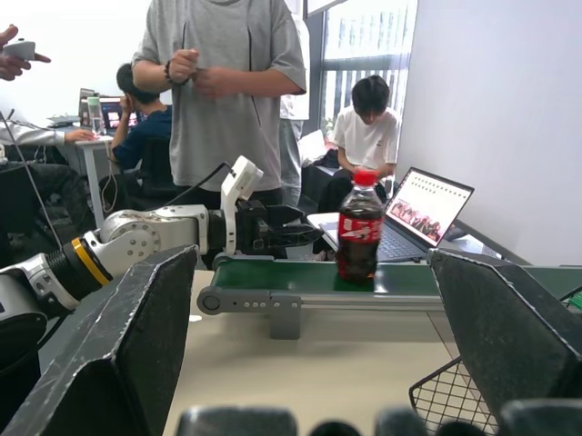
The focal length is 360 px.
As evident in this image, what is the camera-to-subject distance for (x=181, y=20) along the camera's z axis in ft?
3.163

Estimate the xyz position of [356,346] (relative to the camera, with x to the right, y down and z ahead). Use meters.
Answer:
(0.094, 0.171, 0.475)

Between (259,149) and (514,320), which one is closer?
(514,320)

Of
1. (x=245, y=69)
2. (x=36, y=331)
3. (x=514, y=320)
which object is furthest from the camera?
(x=245, y=69)

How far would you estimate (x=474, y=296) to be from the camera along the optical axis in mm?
81

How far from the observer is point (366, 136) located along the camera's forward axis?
1.726m

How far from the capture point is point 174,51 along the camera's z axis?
975mm

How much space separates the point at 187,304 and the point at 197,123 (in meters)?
0.976

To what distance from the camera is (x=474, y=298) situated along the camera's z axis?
0.267 feet

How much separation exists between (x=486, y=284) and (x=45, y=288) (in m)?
0.387

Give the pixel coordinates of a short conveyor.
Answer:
(300, 278)

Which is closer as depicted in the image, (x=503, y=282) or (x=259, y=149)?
(x=503, y=282)

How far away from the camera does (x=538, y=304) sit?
0.215ft

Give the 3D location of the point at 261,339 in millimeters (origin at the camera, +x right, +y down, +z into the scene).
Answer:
(-34, 163, 481)

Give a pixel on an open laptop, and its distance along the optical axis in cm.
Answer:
(420, 211), 111.8 cm

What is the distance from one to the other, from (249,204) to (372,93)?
1.225m

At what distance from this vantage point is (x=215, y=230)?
42.2cm

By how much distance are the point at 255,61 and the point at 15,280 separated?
83.0 cm

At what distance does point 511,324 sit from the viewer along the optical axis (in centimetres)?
6.9
